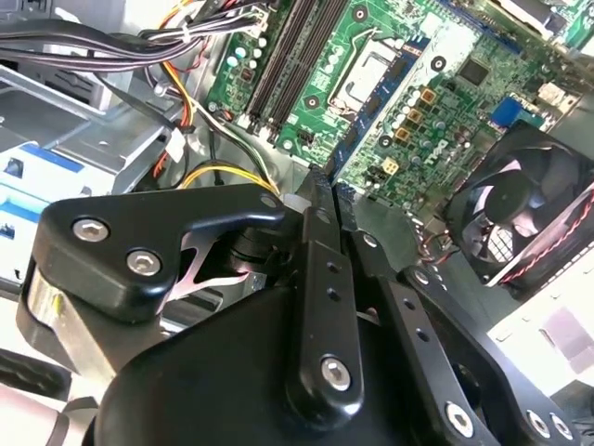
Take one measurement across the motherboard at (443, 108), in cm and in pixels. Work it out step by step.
Actual size ≈ 28.6 cm
Endpoints: (210, 108), (571, 108)
Size in the image = 571 - 210 = 361 px
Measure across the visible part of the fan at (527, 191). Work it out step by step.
Actual size ≈ 9.2 cm
Endpoints: (470, 262), (564, 146)
Size in the image = sqrt((564 - 470)^2 + (262 - 146)^2) = 149 px
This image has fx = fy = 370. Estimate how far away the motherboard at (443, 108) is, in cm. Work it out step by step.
Distance = focal length * actual size / size in the image = 370 * 28.6 / 361 = 29.3 cm
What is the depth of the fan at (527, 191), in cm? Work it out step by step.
Distance = focal length * actual size / size in the image = 370 * 9.2 / 149 = 22.8 cm
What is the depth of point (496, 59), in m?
0.290
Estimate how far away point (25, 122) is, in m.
0.190
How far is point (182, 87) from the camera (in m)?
0.285
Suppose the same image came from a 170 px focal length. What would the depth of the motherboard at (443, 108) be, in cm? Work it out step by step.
Distance = focal length * actual size / size in the image = 170 * 28.6 / 361 = 13.5 cm
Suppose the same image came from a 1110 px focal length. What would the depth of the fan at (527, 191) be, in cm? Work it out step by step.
Distance = focal length * actual size / size in the image = 1110 * 9.2 / 149 = 68.5 cm
